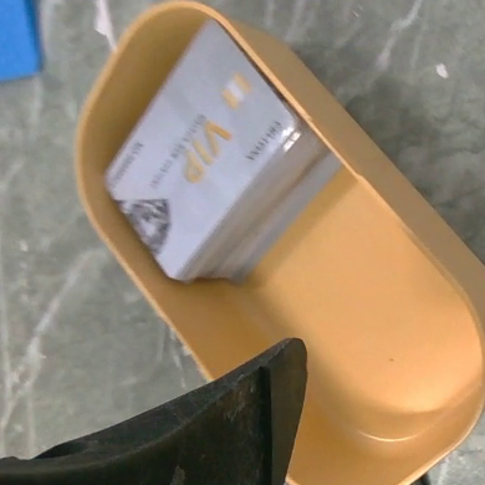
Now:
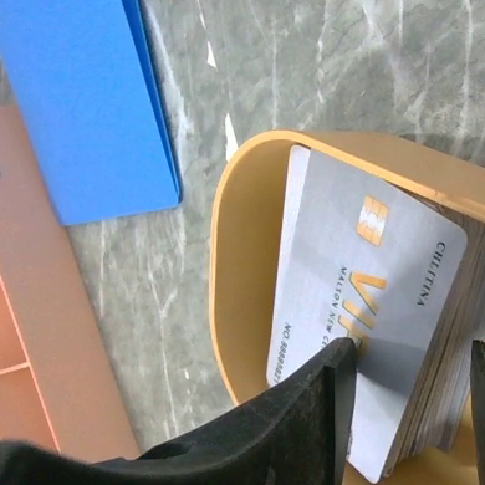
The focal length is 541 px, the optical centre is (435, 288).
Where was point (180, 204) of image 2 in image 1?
[39, 73]
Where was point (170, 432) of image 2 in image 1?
out of view
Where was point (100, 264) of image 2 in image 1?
out of view
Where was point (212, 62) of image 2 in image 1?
out of view
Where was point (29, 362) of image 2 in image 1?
out of view
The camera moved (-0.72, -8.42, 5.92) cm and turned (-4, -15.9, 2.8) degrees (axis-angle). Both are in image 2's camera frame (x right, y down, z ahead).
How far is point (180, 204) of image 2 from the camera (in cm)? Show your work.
In image 1: (39, 73)
Lens distortion: too large to triangulate
Depth ≈ 25.7 cm
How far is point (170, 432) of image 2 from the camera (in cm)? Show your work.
In image 1: out of view, so can't triangulate
Depth ≈ 32.3 cm
